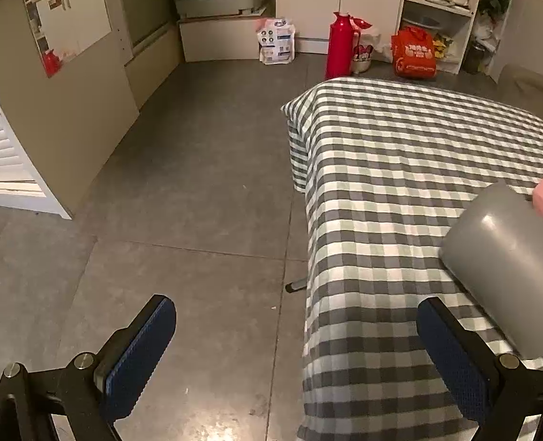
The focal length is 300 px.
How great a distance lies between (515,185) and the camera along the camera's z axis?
0.221 m

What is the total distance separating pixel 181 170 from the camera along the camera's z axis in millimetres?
982

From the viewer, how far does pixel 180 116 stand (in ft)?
3.901

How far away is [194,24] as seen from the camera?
136.7cm

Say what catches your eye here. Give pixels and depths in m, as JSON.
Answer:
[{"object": "grey cup", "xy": [515, 270], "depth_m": 0.114}, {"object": "red thermos", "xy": [343, 44], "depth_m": 1.154}]

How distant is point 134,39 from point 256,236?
1.135 meters

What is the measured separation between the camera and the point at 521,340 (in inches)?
4.41

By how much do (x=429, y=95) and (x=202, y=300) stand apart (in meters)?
0.645

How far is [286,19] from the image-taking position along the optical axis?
1386mm

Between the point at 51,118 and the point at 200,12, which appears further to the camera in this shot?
the point at 200,12

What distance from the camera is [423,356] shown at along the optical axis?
144 millimetres

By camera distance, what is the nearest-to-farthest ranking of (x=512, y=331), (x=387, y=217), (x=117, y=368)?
(x=117, y=368)
(x=512, y=331)
(x=387, y=217)

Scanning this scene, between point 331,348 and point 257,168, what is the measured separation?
0.855 metres

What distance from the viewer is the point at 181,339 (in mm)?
640

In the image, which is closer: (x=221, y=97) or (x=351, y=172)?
(x=351, y=172)

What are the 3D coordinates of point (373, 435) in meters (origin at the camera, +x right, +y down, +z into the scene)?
(0.051, 0.115, 0.120)

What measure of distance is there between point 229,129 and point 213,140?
0.084m

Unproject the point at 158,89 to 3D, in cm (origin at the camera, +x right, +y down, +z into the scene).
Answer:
(-60.5, -67.9, 136.7)
